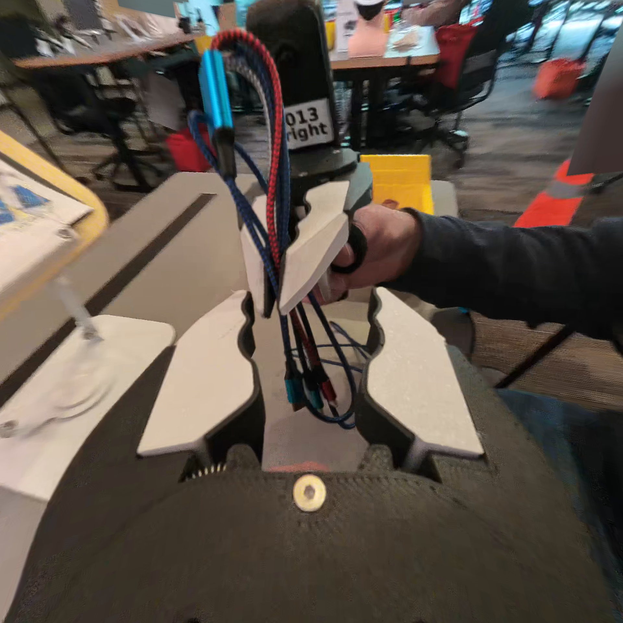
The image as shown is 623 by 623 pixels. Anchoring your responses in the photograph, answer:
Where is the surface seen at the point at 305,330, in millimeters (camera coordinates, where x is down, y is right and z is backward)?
(11, -3, -146)

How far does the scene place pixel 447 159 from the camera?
7.422 feet

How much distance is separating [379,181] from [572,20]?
261.69 inches

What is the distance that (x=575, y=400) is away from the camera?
3.085 ft

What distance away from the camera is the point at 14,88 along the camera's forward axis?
15.616 ft

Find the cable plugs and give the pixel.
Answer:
[308, 391]

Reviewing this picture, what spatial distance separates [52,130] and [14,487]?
574.1 cm

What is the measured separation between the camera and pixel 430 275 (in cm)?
24.7

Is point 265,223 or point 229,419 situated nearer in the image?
point 229,419

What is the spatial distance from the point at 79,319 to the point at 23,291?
0.406 ft

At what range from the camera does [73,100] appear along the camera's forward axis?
203.9 centimetres

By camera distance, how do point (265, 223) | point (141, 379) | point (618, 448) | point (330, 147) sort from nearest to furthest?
point (141, 379)
point (265, 223)
point (330, 147)
point (618, 448)

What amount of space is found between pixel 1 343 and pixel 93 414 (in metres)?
0.247

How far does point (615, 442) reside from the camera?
0.241 m

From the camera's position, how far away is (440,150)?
237.7 centimetres

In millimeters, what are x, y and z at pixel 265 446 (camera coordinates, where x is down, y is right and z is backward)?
(147, -50, -285)

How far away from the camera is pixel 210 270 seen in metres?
0.482

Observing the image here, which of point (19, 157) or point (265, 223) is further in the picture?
point (19, 157)
